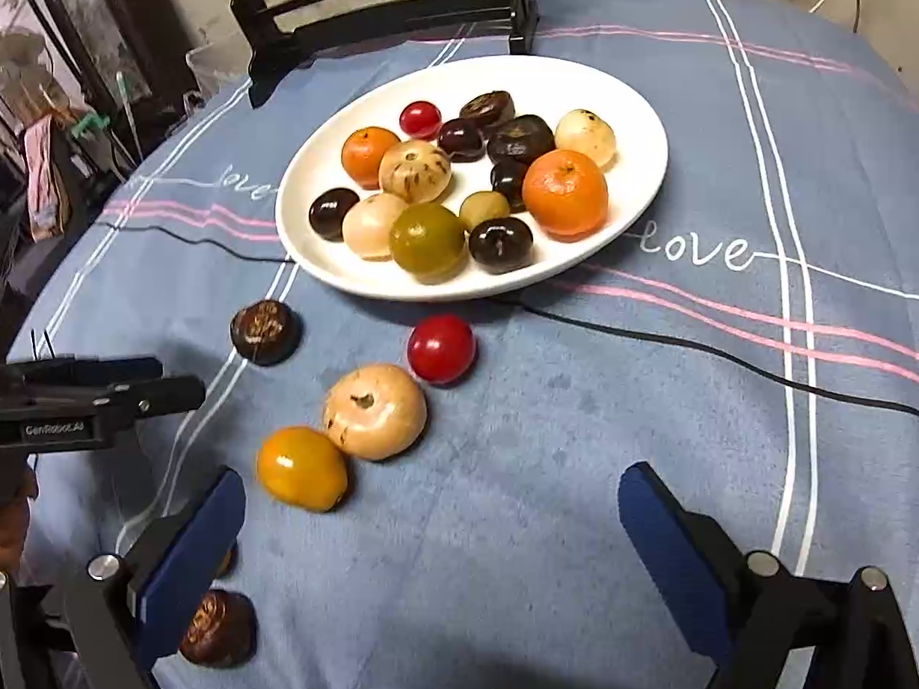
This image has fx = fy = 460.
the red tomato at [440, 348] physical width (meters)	0.033
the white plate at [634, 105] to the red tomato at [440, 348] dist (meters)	0.212
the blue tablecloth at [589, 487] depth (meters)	0.173
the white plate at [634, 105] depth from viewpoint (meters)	0.257
